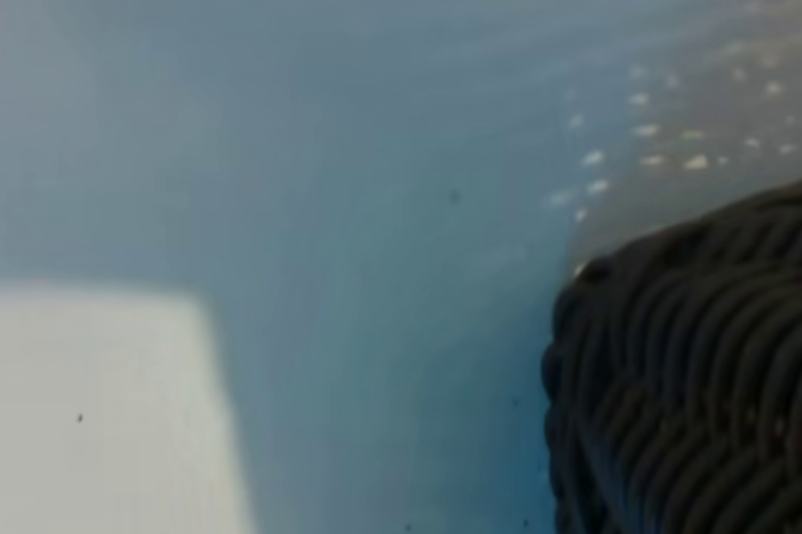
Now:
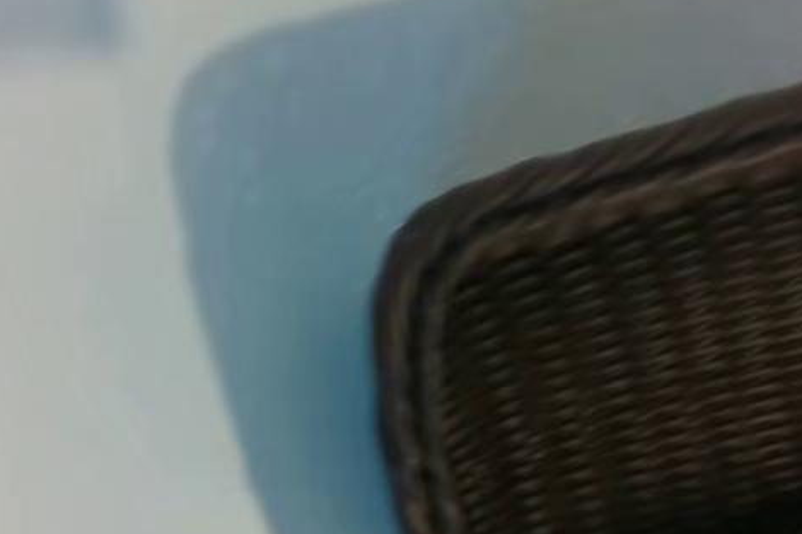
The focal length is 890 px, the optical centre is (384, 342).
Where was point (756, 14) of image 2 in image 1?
out of view
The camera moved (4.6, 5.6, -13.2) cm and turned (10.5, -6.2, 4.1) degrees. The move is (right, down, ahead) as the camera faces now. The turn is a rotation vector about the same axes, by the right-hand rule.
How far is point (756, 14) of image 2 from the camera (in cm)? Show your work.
Same point in image 1: out of view, so can't triangulate
Estimated depth ≈ 31.6 cm
